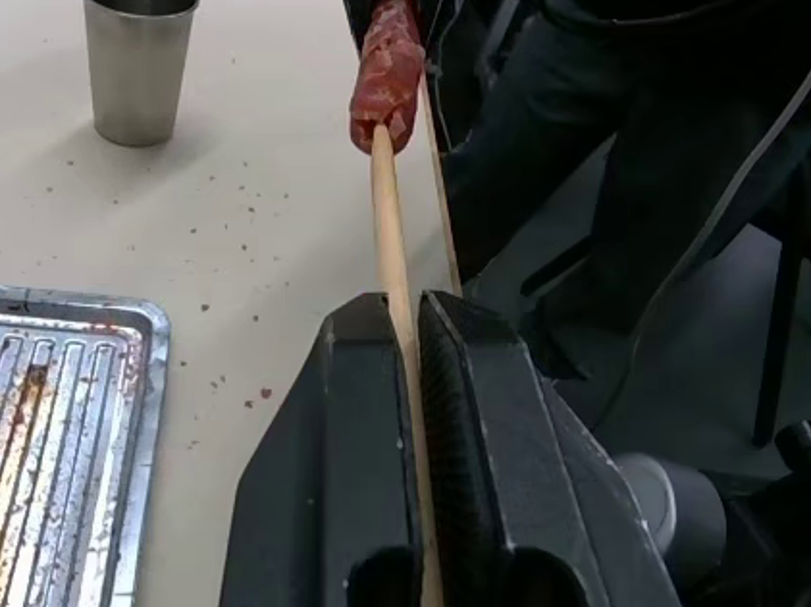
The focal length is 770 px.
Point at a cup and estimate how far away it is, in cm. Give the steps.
Pixel: (135, 56)
Edges: (89, 57), (185, 57)
Size in the image = 185 − 89 = 96 px
True size ≈ 5.2 cm
Distance from the camera = focal length × true size / size in the image = 770 × 5.2 / 96 = 41.7 cm
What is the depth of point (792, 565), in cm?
38.0
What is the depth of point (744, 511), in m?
0.425
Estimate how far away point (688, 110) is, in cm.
86.2
